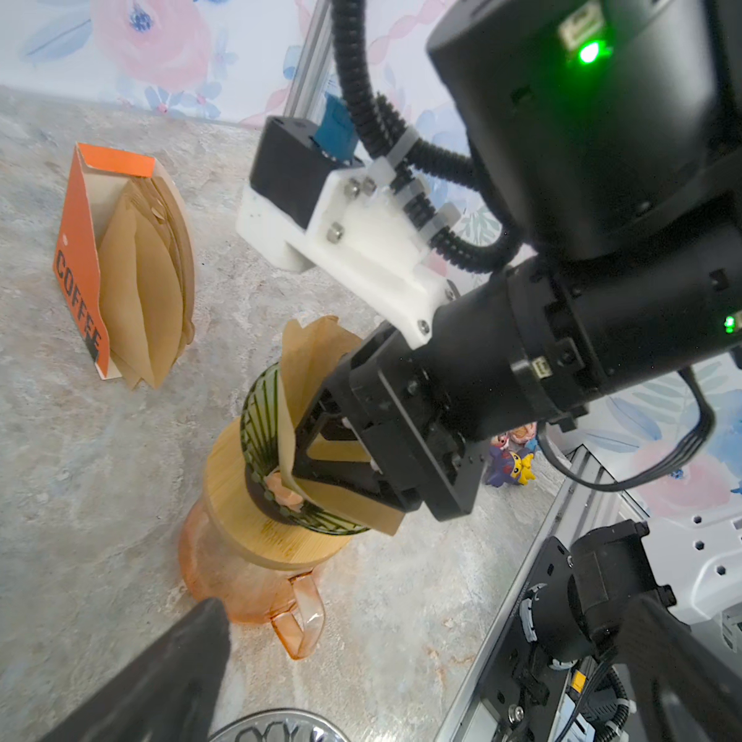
Would an arrow drawn from the gripper pointing away from the brown paper coffee filter at 302,364 aim to the left or right?

right

Is a rightward sweep from the image centre the one that risks meeting the orange box at 104,168?

no

To blur out the part of the orange box at 104,168 for privacy, which half of the image can stay sharp, left or right?

right

